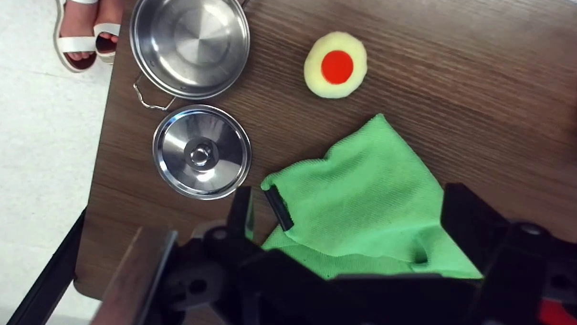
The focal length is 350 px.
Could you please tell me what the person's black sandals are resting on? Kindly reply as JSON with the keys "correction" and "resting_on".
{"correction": "The sandals are white, not black.", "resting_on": "a pale floor"}
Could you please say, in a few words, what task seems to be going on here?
Handling a green cloth
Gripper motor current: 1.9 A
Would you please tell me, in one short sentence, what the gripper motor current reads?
The gripper motor current reads 1.9 A.
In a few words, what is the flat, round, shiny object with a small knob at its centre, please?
A metal pot lid
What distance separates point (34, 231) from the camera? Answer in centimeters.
Approx. 132.4 cm
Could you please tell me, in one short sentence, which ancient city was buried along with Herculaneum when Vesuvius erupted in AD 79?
Pompeii was buried along with Herculaneum.
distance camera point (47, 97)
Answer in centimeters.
Approx. 114.4 cm
